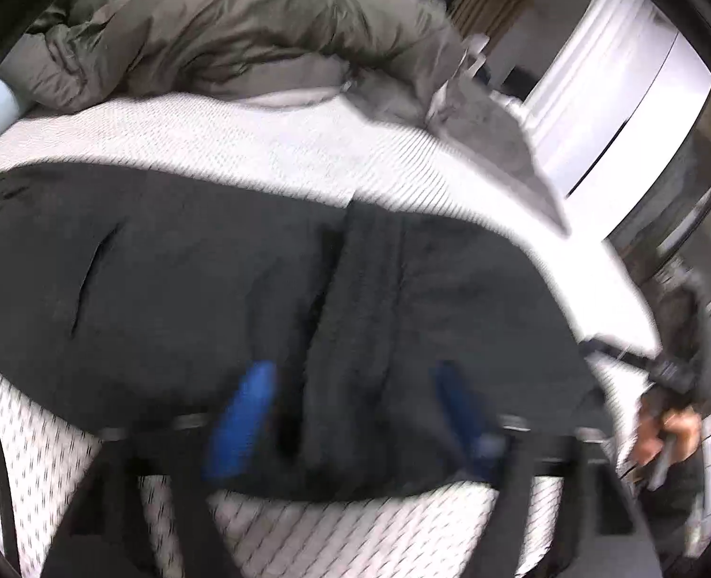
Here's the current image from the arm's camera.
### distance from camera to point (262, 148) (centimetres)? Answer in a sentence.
Point (262, 148) appears at a camera distance of 34.5 centimeters.

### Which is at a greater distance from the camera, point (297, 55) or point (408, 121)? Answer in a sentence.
In this photo, of point (297, 55) and point (408, 121), the more distant one is point (408, 121).

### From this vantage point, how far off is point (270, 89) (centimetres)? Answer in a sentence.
The camera is separated from point (270, 89) by 41.6 centimeters.

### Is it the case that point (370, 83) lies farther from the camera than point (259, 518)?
Yes.

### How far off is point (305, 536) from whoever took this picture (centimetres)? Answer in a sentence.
The distance between the camera and point (305, 536) comes out to 13.3 centimeters.

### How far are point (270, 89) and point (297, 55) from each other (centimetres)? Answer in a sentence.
Taking depth into account, point (270, 89) and point (297, 55) are 9.1 centimeters apart.

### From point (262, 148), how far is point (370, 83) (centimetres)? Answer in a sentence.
The Euclidean distance from point (262, 148) to point (370, 83) measures 40.8 centimeters.

